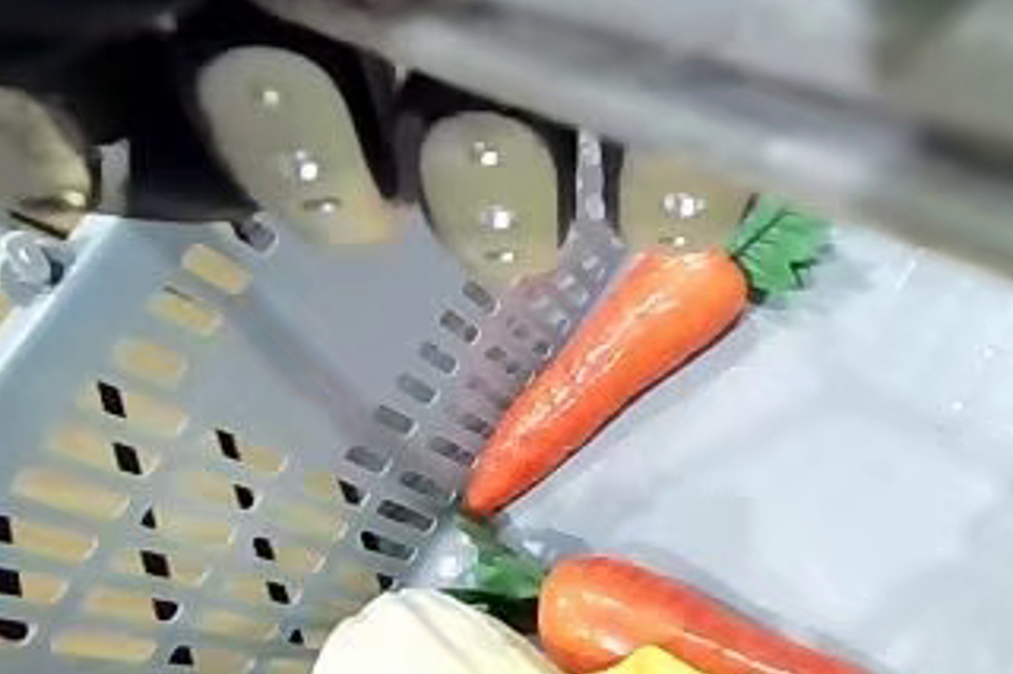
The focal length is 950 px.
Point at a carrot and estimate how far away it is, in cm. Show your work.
Position in the image: (669, 305)
Opposite edges: (596, 303), (655, 382)
Apparent span = √((655 - 596)² + (382 - 303)²) = 99 px
True span ≈ 3.6 cm
Distance = focal length · true span / apparent span = 950 · 3.6 / 99 = 34.5 cm
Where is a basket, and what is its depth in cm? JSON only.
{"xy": [7, 590], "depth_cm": 23.9}
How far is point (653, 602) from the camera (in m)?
0.305
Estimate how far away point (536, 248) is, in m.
0.097
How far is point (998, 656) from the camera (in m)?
0.275
